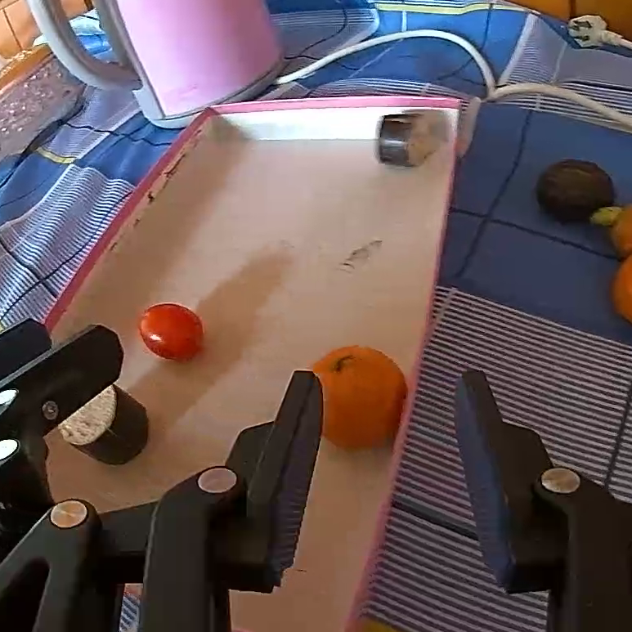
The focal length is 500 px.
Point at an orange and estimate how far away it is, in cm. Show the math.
Position in the image: (364, 389)
Opposite edges: (354, 346), (370, 446)
Size in pixels = √((370 − 354)² + (446 − 346)²) = 101 px
Actual size ≈ 3.7 cm
Depth = focal length × actual size ÷ size in pixels = 500 × 3.7 ÷ 101 = 18.3 cm
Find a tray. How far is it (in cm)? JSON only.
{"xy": [273, 223], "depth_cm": 28.6}
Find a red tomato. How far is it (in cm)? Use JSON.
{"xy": [168, 327], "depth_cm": 21.6}
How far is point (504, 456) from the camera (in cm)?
8.6
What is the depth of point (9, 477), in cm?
6.6
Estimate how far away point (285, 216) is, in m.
0.290
